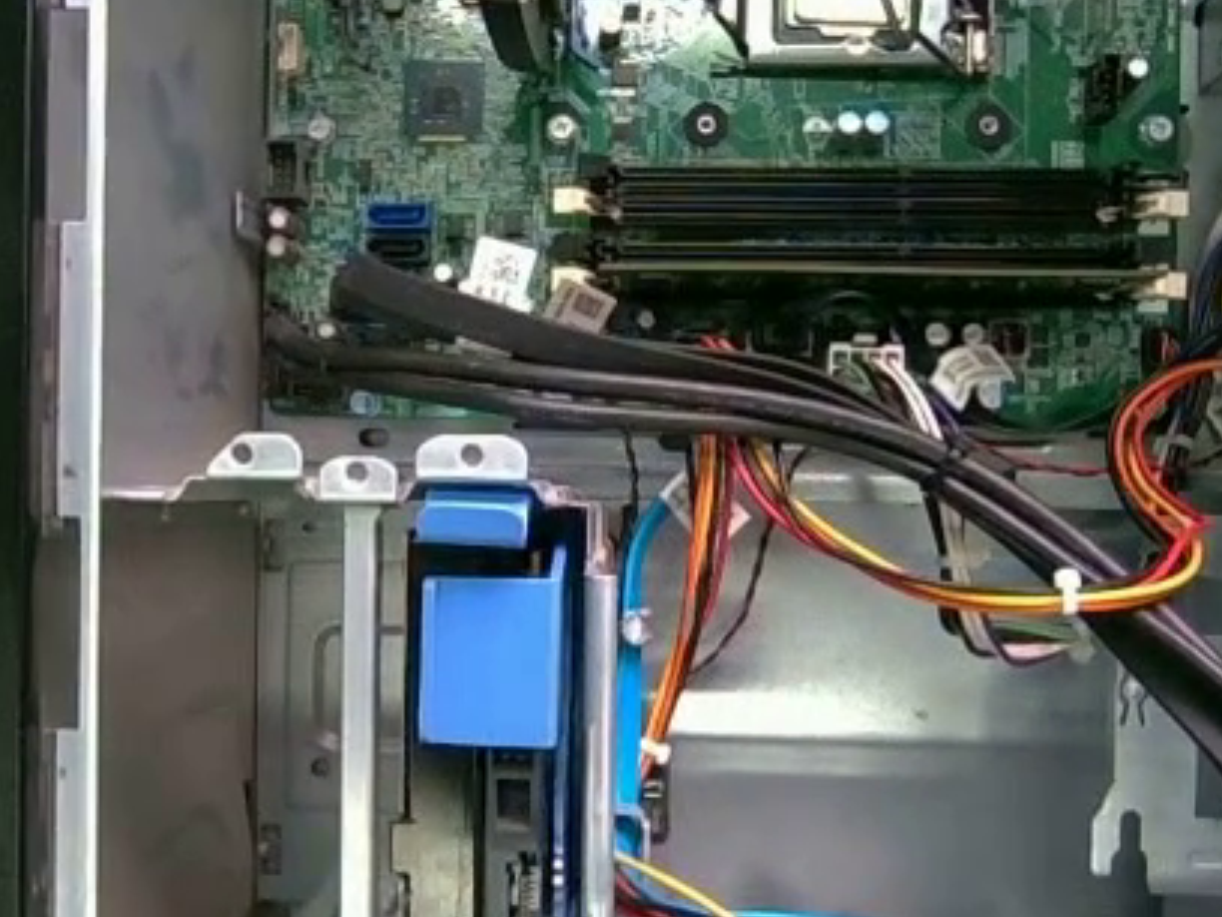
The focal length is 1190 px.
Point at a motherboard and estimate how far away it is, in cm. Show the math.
Location: (780, 64)
Opposite edges: (271, 100), (1184, 100)
Span in the image = 1184 − 271 = 913 px
Real span ≈ 24.5 cm
Depth = focal length × real span / span in the image = 1190 × 24.5 / 913 = 31.9 cm
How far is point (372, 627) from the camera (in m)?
0.19
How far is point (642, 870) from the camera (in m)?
0.24
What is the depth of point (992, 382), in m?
0.30
